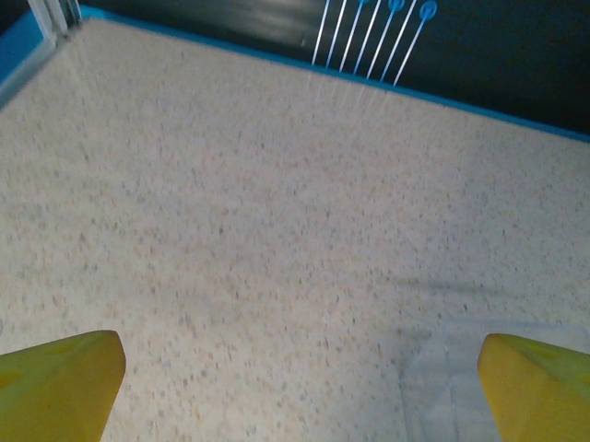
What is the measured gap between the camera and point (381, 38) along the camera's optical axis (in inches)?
16.88

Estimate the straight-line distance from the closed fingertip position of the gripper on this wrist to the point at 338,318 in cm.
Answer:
18.6

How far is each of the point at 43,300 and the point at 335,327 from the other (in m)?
0.204

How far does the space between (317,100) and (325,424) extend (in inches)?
12.78

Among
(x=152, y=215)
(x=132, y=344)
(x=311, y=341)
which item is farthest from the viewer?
(x=152, y=215)

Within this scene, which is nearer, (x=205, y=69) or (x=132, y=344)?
(x=132, y=344)

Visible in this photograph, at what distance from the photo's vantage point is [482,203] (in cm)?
36.7

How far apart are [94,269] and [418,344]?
0.247 meters

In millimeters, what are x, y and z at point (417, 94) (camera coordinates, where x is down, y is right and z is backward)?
(-167, 162, -473)

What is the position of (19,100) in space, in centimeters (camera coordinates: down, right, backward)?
(-11.3, -25.9, -33.5)

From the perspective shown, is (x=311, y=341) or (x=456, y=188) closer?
(x=311, y=341)

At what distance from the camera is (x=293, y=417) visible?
0.752ft

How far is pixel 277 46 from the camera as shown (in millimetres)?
454

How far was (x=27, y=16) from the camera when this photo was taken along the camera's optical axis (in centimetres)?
40.8

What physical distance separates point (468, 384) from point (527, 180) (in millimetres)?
253

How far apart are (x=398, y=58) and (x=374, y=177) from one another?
0.188m

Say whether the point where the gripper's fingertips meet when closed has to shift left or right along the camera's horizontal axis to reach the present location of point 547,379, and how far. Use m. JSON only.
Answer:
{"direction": "right", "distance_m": 0.048}

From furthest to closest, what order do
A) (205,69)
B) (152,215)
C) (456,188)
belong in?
(205,69) > (456,188) > (152,215)

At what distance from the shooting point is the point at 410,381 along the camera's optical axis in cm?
25.5

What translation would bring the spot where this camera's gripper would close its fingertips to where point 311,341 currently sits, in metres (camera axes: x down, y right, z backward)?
(0.053, 0.010, -0.165)

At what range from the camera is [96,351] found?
8.3 centimetres

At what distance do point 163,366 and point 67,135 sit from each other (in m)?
0.228

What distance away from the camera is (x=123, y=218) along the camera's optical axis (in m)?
0.286

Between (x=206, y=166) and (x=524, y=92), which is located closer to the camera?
(x=206, y=166)

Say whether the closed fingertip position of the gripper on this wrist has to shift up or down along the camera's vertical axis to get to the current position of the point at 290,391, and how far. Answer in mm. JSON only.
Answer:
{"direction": "down", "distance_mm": 80}

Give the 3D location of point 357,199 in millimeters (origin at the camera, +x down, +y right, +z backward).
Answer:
(-20, 59, -340)

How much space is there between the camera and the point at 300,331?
26.1 centimetres
